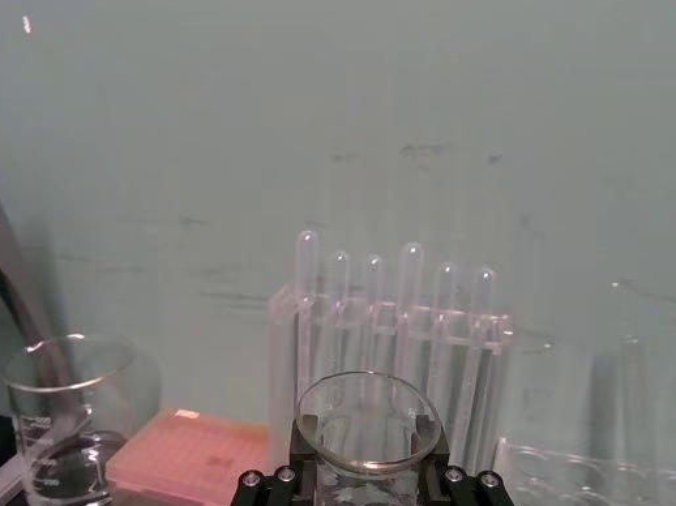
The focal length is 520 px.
- Is the spot at pixel x=217, y=90 less than 27 inches out from the lens?
- Yes
- What's the z-distance of the spot at pixel x=292, y=107 from the camera? Give it in inches. Reply in plain English.
- Approximately 14.6 inches.
- i need the depth for the spot at pixel x=567, y=424
Give it in inches. Reply in plain English.
- Close to 15.2 inches.
- Can you tell if the spot at pixel x=30, y=337 is more than 20 inches away from the camera?
- No
- Find the distance between the spot at pixel x=645, y=277 and the camera. Give it in inches. Reply in plain English.
- 13.5 inches, roughly.
- Guess how far the spot at pixel x=363, y=352 is from the lens. Give it in inches. Reply in plain English.
- About 15.9 inches.
- What's the camera depth reading for the spot at pixel x=90, y=463? Give it in inches. Reply in plain English.
- It's roughly 15.1 inches from the lens.
